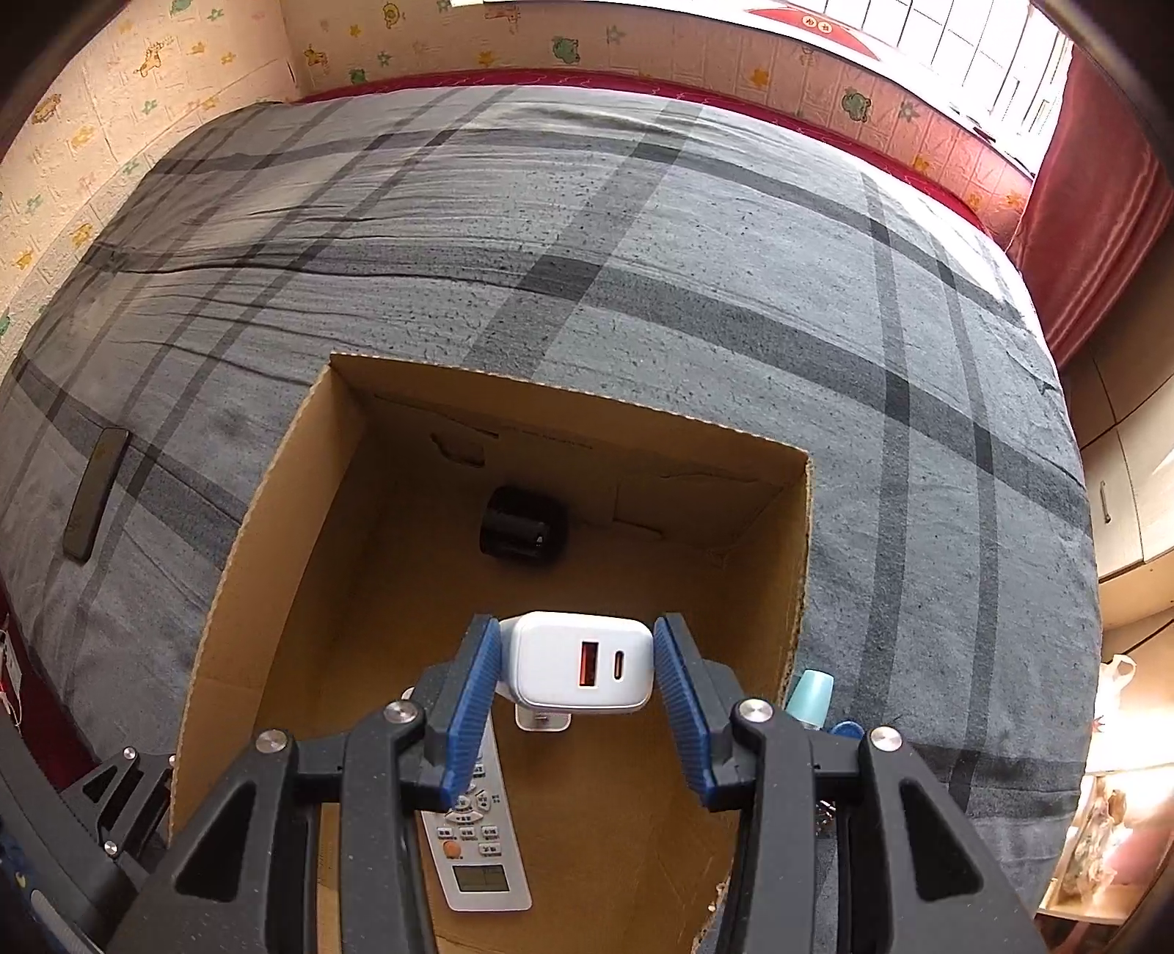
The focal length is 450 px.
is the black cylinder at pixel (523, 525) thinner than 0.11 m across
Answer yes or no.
Yes.
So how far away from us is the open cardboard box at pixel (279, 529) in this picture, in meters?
Roughly 0.162 m.
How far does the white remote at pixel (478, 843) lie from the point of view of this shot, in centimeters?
Roughly 17.8 cm.
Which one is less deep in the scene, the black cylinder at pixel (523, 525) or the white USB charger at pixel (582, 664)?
The white USB charger.
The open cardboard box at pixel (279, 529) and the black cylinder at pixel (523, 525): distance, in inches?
Roughly 4.7 in.
